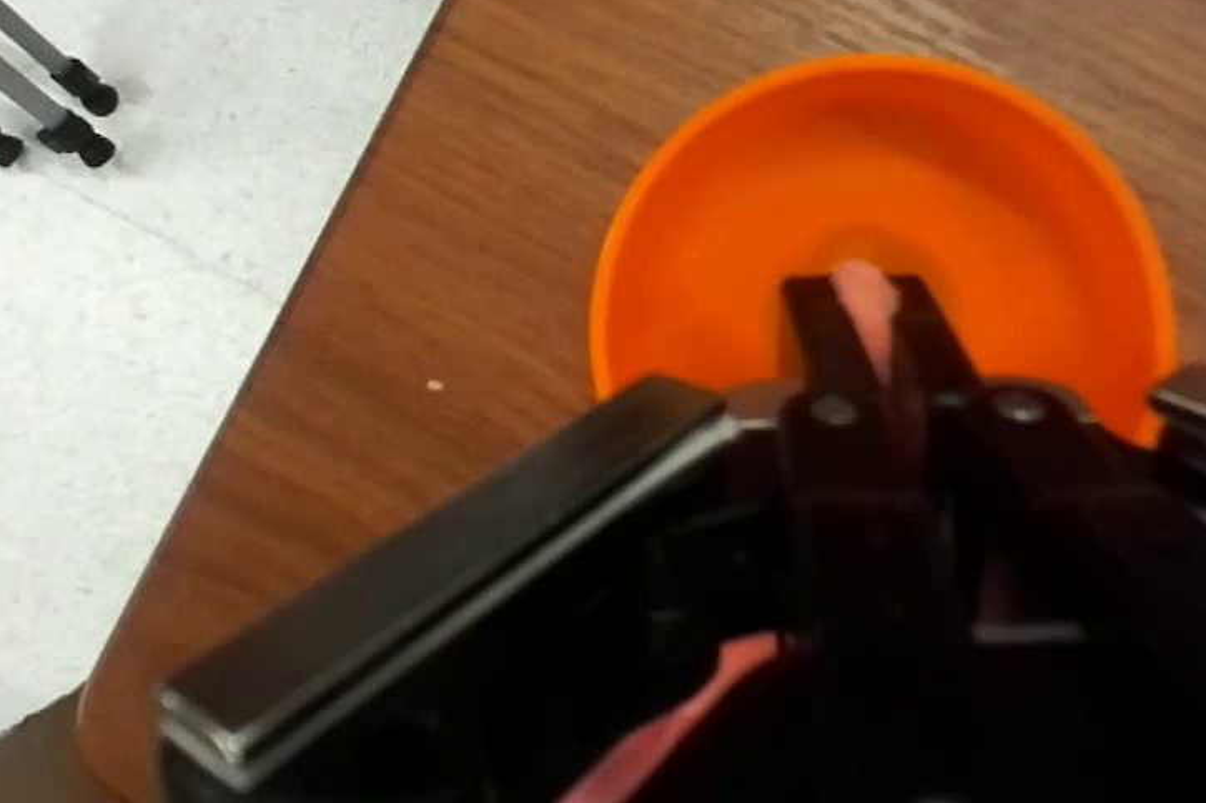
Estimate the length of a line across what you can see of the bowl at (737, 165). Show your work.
Real size ≈ 8.3 cm
Edges: (612, 217), (1164, 261)
Apparent size = √((1164 − 612)² + (261 − 217)²) = 554 px
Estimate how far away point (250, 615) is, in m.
0.230
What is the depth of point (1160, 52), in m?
0.221
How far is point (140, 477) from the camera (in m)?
1.032
